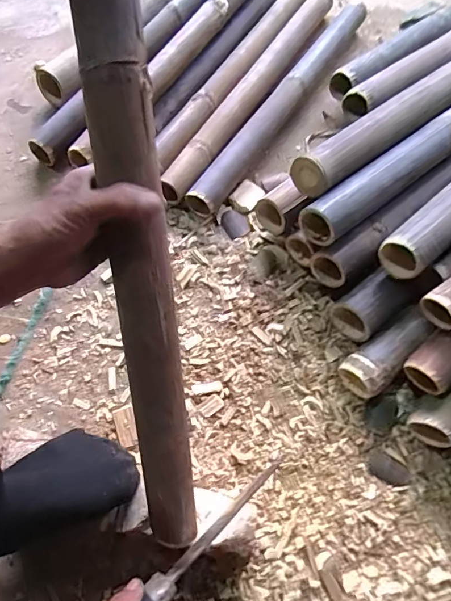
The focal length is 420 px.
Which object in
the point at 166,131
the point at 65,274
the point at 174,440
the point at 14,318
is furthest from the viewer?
the point at 166,131

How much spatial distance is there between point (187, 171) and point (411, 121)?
352mm

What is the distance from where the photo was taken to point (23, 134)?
29.03 inches

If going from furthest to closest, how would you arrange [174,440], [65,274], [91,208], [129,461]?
[129,461]
[174,440]
[65,274]
[91,208]

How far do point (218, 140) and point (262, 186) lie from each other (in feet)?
0.380

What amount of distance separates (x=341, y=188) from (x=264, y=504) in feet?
1.469

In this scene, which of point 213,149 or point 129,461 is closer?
point 129,461

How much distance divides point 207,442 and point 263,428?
84mm

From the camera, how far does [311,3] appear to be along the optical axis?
0.965 m

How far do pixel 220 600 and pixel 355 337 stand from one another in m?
0.398

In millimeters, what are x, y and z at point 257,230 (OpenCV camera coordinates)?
(48, -122, 751)

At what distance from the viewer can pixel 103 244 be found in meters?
0.355

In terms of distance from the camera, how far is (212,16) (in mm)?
814

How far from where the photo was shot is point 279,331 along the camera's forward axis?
67.8cm

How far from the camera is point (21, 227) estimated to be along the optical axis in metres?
0.323

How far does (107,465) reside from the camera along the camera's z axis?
0.498m

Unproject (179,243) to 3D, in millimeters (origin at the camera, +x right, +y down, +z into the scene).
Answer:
(-83, -97, 706)

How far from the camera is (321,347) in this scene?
2.222 feet

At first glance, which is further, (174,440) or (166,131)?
(166,131)

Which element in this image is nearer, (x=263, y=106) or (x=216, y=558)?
(x=216, y=558)

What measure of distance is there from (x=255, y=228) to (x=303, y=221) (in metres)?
0.135

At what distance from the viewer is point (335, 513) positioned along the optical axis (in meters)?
0.593

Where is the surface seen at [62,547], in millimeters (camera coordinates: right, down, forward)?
(-211, 318, 515)
